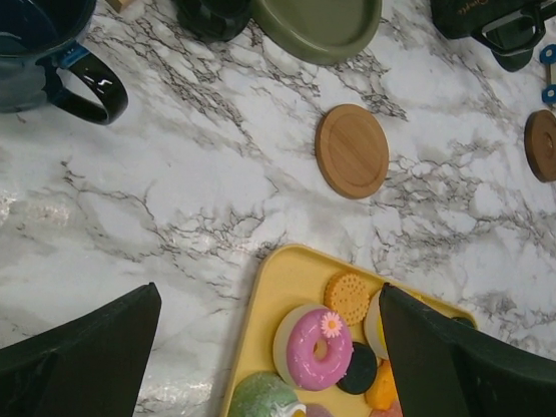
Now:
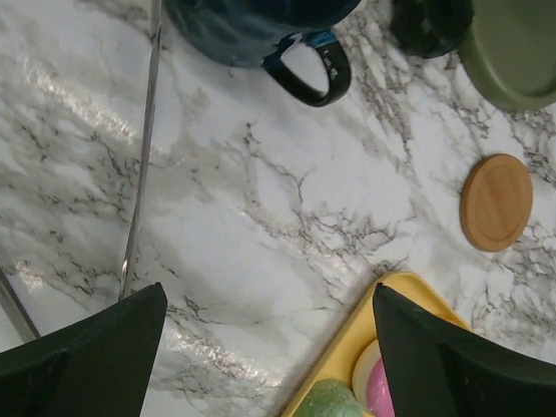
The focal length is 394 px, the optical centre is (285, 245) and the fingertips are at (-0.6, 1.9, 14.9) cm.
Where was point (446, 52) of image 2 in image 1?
[242, 30]
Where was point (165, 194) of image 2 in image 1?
out of view
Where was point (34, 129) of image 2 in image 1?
out of view
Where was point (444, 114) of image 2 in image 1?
[268, 88]
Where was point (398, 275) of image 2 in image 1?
[280, 250]
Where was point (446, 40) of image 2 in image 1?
[232, 19]
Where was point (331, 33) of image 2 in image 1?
[82, 48]
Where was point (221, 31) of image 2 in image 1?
out of view
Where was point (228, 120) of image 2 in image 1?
[39, 166]
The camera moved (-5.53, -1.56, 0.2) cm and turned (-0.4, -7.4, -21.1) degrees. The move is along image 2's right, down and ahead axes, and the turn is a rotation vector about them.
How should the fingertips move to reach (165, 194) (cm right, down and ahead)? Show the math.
Match in image 1: out of view, so can't triangulate
Depth by eye ~ 24.1 cm
Right of the camera = (x - centre x) * depth / focal length = (165 - 285) * 24.1 / 394 = -7.3 cm
Down from the camera = (y - centre y) * depth / focal length = (194 - 245) * 24.1 / 394 = -3.1 cm
Offset = (right, down, depth) - fingertips = (-7.3, -3.1, 24.1) - (-0.6, 1.9, 14.9) = (-6.7, -5.0, 9.2) cm
Between the fingers? no
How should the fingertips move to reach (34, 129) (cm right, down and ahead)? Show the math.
Match in image 1: out of view, so can't triangulate
Depth by eye ~ 20.8 cm
Right of the camera ~ -13.4 cm
Down from the camera ~ -6.2 cm
Offset = (right, down, depth) - fingertips = (-13.4, -6.2, 20.8) - (-0.6, 1.9, 14.9) = (-12.8, -8.1, 5.9) cm
Between the fingers? no
